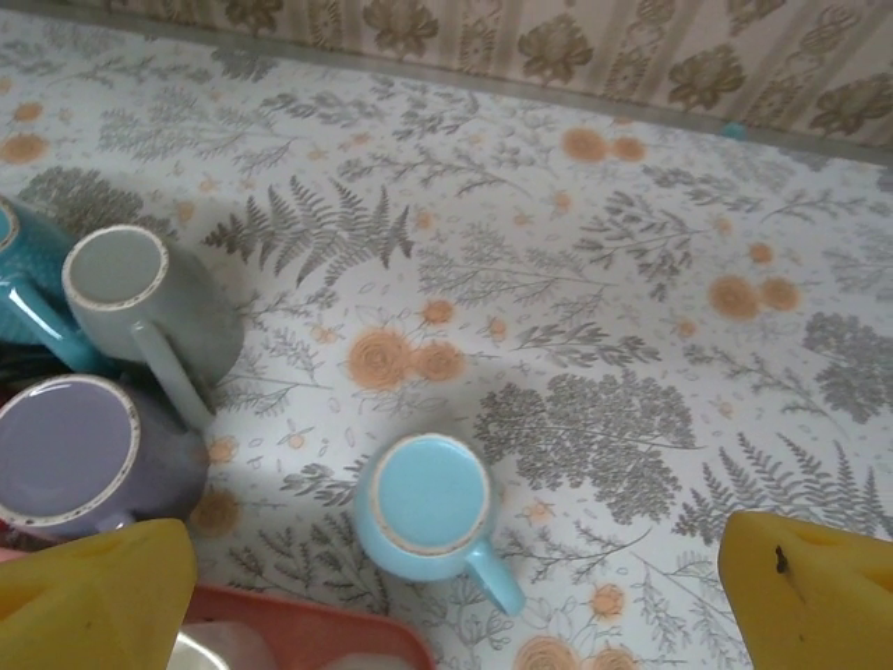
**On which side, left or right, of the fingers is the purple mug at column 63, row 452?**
left

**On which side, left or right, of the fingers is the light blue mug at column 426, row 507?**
left

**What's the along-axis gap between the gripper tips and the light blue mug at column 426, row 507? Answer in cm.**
12.3

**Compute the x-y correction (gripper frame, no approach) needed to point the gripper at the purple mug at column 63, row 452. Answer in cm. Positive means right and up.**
(-18.7, -9.0)

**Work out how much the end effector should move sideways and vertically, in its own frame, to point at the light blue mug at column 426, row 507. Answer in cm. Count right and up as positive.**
(-1.1, -10.5)

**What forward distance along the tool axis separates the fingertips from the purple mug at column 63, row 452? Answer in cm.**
14.4

